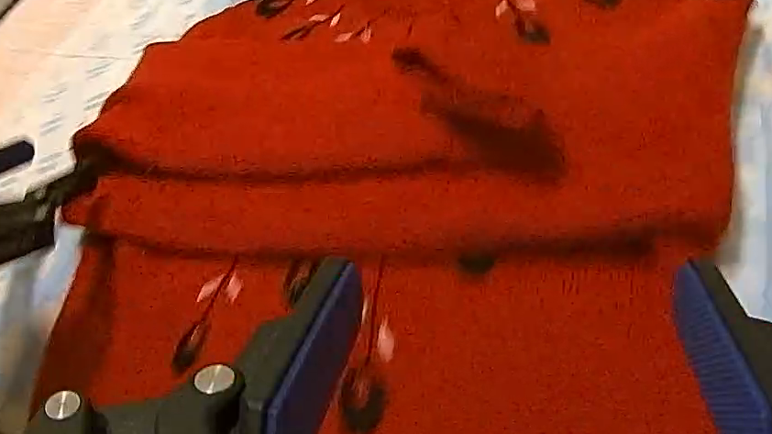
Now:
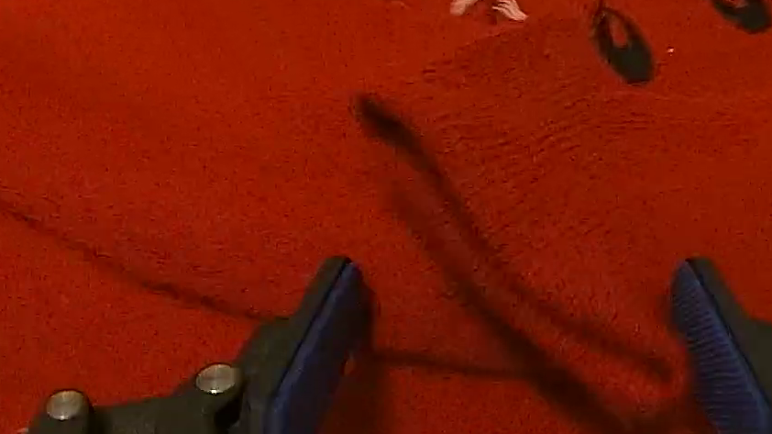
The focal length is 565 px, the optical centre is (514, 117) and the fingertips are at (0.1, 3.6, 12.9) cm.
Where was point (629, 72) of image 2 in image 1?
[536, 42]
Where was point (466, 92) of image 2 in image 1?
[450, 70]
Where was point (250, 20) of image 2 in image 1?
[331, 61]
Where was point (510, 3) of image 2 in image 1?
[469, 28]
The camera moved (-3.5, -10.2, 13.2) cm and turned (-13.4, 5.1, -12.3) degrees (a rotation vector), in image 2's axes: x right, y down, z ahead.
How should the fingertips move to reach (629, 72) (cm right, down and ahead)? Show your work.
Same point in image 1: (536, 42)
Lens distortion: small
Corrected for the turn = (536, 42) rotated by (13.4, -5.1, 12.3) degrees = (517, -97)
Disparity in y = -97 - 72 = -169 px
Pixels from centre = -97 - 117 = -214 px
Depth = (focal length · move down - pixels from centre · move ahead) / disparity = (565 · (-10.2) - (-214) · 13.2) / (-169) = (-5763 - (-2824.8)) / (-169) = -2938.2 / (-169) = 17.4 cm
Right of the camera = (x - centre x) · depth / focal length = (629 - 514) · 17.4 / 565 = 3.5 cm
Down from the camera = (y - centre y) · depth / focal length = (72 - 117) · 17.4 / 565 = -1.4 cm
Offset = (right, down, depth) - fingertips = (3.5, -1.4, 17.4) - (0.1, 3.6, 12.9) = (3.4, -5.0, 4.5) cm
Between the fingers? no
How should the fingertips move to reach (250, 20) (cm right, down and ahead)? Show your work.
Same point in image 1: (331, 61)
Lens distortion: large, but it has little effect on this depth
Corrected for the turn = (331, 61) rotated by (13.4, -5.1, 12.3) degrees = (293, -130)
Disparity in y = -130 - 20 = -150 px
Pixels from centre = -130 - 117 = -247 px
Depth = (focal length · move down - pixels from centre · move ahead) / disparity = (565 · (-10.2) - (-247) · 13.2) / (-150) = (-5763 - (-3260.4)) / (-150) = -2502.6 / (-150) = 16.7 cm
Right of the camera ≈ -8.6 cm
Down from the camera ≈ -3.1 cm
Offset = (right, down, depth) - fingertips = (-8.6, -3.1, 16.7) - (0.1, 3.6, 12.9) = (-8.7, -6.7, 3.8) cm
Between the fingers? no
